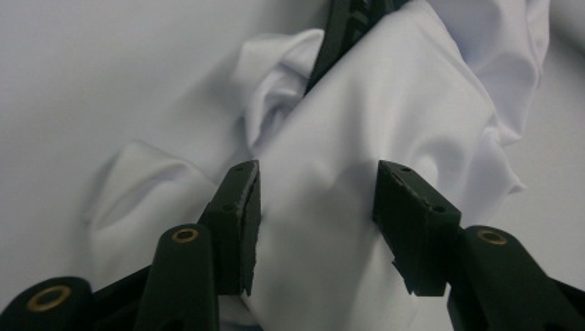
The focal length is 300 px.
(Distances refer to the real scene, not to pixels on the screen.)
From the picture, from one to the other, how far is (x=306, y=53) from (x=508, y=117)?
134 mm

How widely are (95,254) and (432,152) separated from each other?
0.13 meters

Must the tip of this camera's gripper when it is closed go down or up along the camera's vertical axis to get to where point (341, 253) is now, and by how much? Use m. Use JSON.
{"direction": "down", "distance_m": 0.021}

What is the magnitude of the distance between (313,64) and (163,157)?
0.06 metres

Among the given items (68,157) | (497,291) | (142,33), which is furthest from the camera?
(142,33)

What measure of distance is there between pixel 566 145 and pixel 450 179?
0.17 m

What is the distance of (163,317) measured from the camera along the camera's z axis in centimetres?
4.8

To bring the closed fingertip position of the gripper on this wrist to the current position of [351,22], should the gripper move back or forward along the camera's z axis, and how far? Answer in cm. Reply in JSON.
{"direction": "forward", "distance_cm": 2.3}

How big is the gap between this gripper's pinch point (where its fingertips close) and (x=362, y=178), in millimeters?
17

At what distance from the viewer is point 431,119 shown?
125 millimetres

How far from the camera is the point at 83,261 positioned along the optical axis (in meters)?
0.10

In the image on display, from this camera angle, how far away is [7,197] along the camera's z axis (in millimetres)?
101

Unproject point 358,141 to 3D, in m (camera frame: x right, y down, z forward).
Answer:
(0.023, -0.009, 0.108)

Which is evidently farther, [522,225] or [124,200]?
[522,225]

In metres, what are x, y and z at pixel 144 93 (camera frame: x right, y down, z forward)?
(-0.065, -0.032, 0.130)

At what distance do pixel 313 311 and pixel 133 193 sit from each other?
6.8 centimetres

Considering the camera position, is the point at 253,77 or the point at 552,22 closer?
the point at 253,77

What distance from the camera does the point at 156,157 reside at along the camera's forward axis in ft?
0.32

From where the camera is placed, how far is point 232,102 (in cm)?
14.3

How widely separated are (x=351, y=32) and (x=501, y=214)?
13.8 centimetres

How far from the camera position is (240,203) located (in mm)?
76

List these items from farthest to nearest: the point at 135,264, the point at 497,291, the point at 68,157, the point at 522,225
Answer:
the point at 522,225 → the point at 68,157 → the point at 135,264 → the point at 497,291

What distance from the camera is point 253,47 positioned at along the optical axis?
9.9cm

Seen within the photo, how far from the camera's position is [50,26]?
0.13 meters

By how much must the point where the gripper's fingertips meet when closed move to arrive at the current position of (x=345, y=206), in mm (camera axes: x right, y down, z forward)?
(8, 6, -12)

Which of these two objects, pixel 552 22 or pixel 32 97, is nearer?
pixel 32 97

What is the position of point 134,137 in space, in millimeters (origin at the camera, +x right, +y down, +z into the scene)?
(-65, -12, 122)
